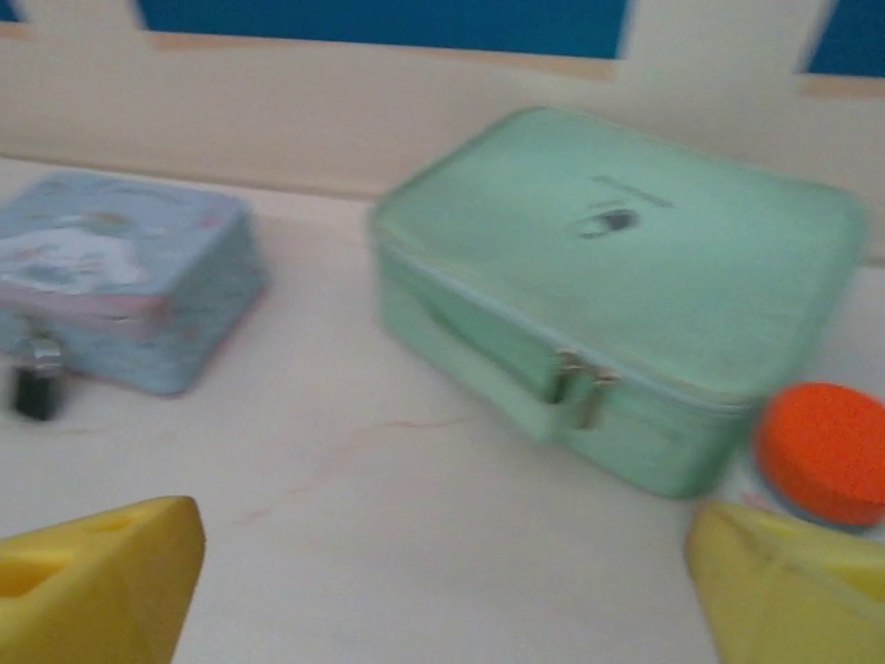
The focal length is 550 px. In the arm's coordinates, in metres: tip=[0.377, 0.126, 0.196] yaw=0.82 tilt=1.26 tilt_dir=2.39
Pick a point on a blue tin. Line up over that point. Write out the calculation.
Blue tin: pixel (140, 273)
Where the gripper would land: below the image
Gap right in the image ~ -0.185 m
Gap up in the image ~ 0.213 m
Image right, in the arm's axes = (cos(yaw), sin(yaw)) = (cos(0.82), sin(0.82)) = (0.682, 0.731)
Image up, in the arm's axes = (-sin(yaw), cos(yaw)) = (-0.731, 0.682)
Move = gap right * image right + gap up * image up = -0.185 * (0.682, 0.731) + 0.213 * (-0.731, 0.682) = (-0.282, 0.010) m
Goal = tip + move = (0.377, 0.126) + (-0.282, 0.010) = (0.095, 0.136) m
Length of the move = sqrt((-0.282)**2 + 0.010**2) = 0.282 m
Lined up before the move (within 0.02 m)? 0.282 >= 0.02, so no
